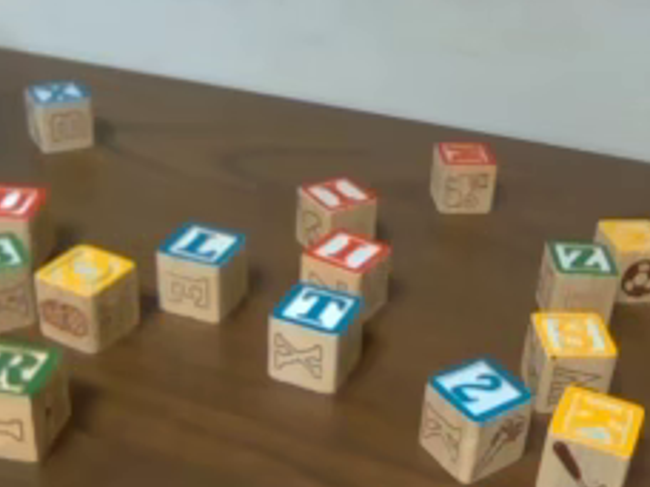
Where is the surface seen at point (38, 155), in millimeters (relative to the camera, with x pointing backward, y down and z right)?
(-552, -50, -161)

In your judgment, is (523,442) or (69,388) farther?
(69,388)

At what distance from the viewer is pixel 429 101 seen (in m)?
0.624

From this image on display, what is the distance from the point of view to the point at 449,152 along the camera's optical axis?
1.686 feet

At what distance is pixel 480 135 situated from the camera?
0.616m

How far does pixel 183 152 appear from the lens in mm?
566

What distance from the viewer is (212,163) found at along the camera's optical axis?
0.557m

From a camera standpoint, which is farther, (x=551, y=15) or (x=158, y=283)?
(x=551, y=15)

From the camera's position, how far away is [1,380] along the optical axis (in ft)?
1.080

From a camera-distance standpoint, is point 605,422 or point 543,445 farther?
point 543,445

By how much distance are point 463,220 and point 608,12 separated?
0.172 meters

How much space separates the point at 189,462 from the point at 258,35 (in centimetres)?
37.2

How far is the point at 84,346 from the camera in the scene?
0.394 metres

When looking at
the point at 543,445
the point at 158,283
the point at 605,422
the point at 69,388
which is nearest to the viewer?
the point at 605,422

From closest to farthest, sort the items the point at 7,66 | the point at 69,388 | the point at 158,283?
the point at 69,388 → the point at 158,283 → the point at 7,66

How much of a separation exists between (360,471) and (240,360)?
0.080 m

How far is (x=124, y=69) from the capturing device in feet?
2.229

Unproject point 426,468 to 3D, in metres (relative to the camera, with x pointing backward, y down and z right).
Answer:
(-0.341, 0.084, 0.038)

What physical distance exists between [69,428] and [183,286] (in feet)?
0.276

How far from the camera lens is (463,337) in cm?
41.4

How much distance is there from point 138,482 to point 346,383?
94mm

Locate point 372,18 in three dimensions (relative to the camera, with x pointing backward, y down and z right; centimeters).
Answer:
(-60.9, -14.6, 3.2)

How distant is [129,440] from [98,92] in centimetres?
34.5
